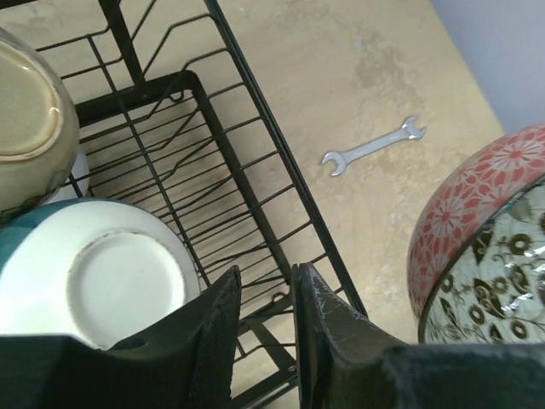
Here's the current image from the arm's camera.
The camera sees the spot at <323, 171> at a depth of 19 inches.
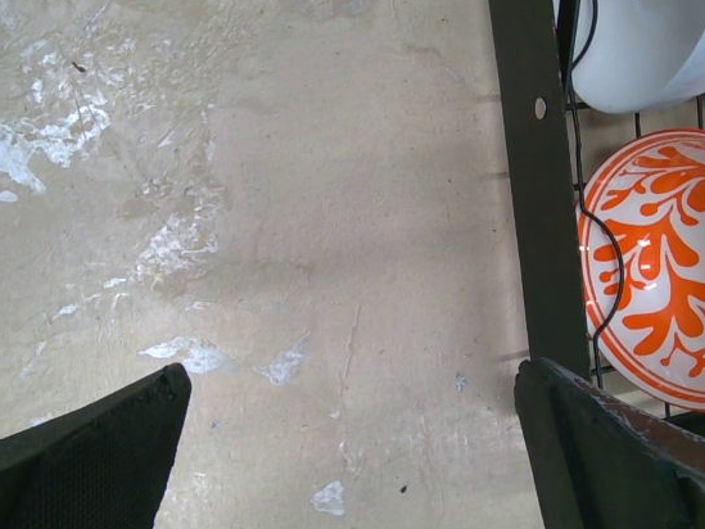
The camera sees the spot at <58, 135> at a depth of 10 inches.
